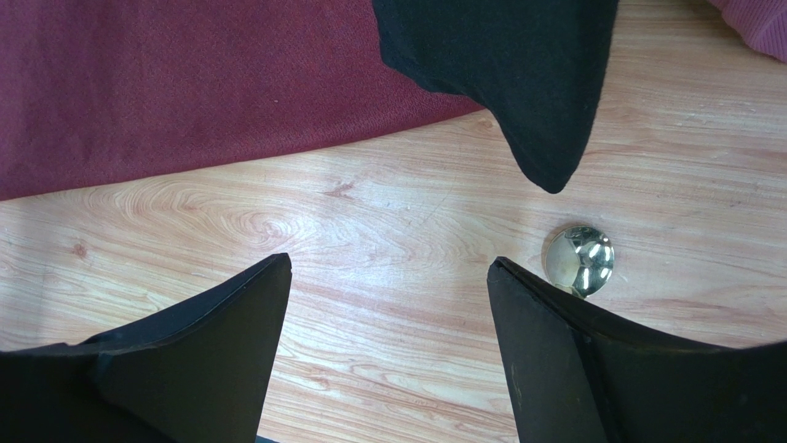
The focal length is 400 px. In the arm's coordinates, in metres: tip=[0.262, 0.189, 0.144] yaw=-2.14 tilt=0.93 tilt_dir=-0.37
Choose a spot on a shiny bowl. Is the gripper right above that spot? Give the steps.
Shiny bowl: pixel (578, 259)
Where the gripper would land: (438, 248)
Gap right in the picture ≈ 0.085 m
Gap up in the picture ≈ -0.004 m
Picture right, in the arm's axes = (cos(yaw), sin(yaw)) = (cos(-2.14), sin(-2.14)) = (-0.539, -0.842)
Picture up, in the arm's axes = (-sin(yaw), cos(yaw)) = (0.842, -0.539)
Move = gap right × picture right + gap up × picture up = 0.085 × (-0.539, -0.842) + (-0.004) × (0.842, -0.539) = (-0.049, -0.069) m
Goal = tip + move = (0.262, 0.189) + (-0.049, -0.069) = (0.213, 0.120) m
Distance to move = √((-0.049)² + (-0.069)²) = 0.085 m
Lined up (within 0.02 m)? 0.085 ≥ 0.02, so no
